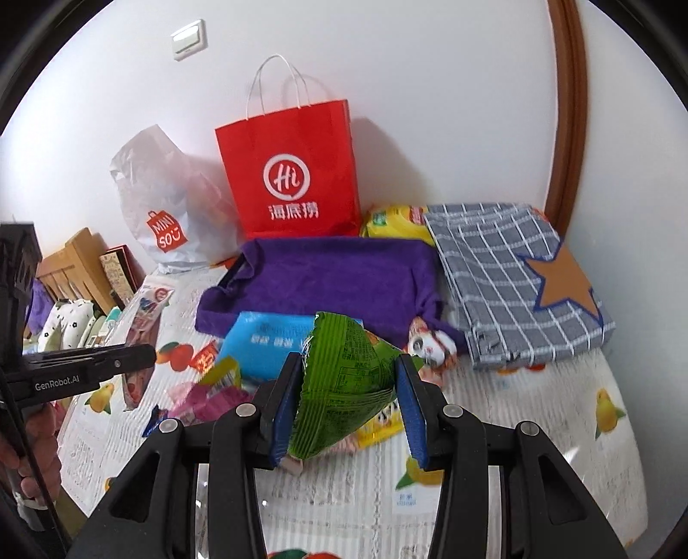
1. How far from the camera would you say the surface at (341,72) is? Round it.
37 centimeters.
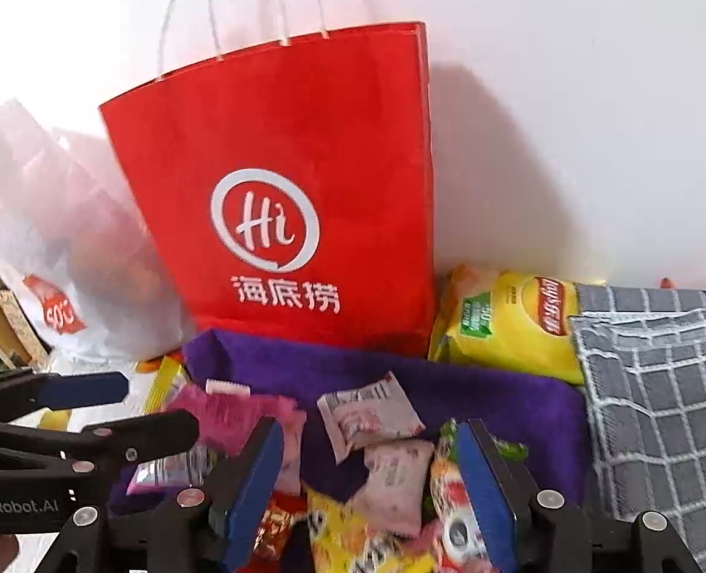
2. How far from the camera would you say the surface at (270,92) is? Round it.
19 centimeters.
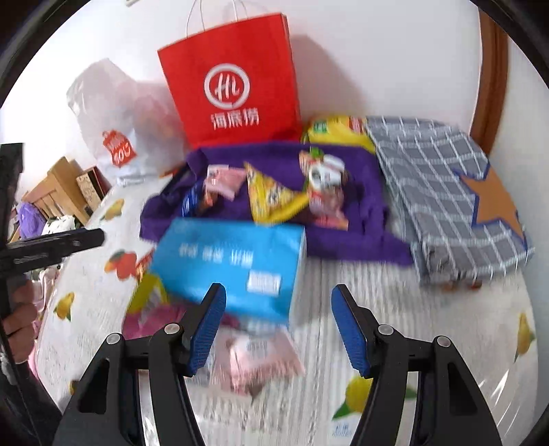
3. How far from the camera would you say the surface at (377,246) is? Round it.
21 centimeters.
